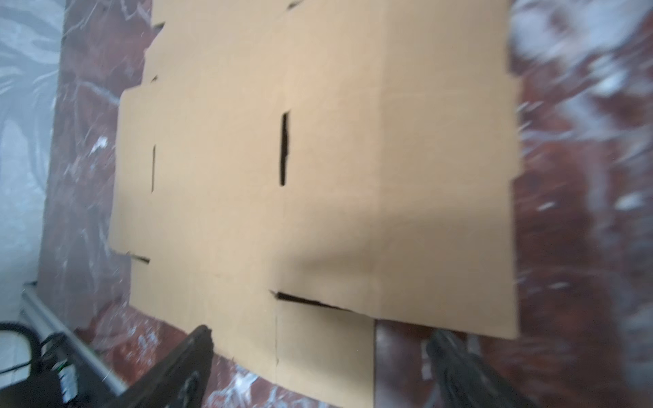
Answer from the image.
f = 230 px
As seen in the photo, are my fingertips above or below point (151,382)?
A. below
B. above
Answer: B.
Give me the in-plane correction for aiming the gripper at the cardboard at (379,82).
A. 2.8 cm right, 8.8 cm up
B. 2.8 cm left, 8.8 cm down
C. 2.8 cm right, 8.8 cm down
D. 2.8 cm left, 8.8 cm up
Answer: A.
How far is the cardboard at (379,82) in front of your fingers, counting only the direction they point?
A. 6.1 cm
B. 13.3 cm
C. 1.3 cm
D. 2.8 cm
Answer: A.
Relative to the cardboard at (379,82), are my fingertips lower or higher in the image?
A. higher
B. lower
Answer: B.
